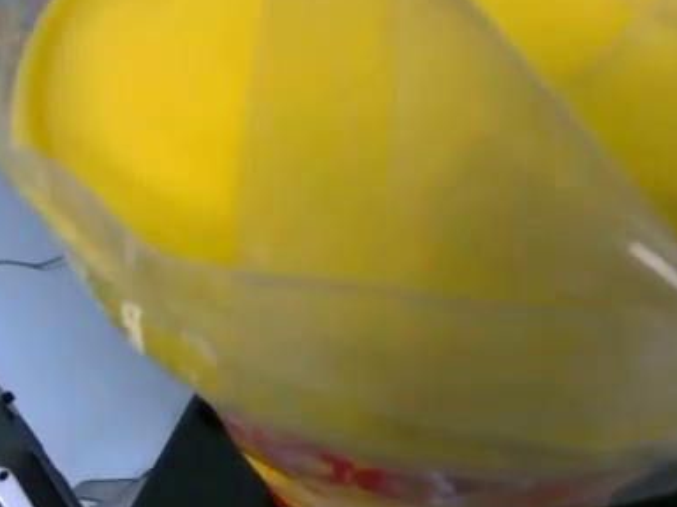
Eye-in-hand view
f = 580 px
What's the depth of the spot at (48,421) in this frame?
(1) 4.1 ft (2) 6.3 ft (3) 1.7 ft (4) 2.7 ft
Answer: (1)
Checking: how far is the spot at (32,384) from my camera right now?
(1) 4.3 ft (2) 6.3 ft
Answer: (1)
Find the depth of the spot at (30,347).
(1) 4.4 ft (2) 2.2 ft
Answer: (1)
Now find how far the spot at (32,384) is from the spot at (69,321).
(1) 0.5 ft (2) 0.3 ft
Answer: (1)
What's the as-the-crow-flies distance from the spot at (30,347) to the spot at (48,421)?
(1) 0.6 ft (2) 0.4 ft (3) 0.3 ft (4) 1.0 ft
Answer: (1)
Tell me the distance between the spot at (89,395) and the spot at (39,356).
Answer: 0.6 ft
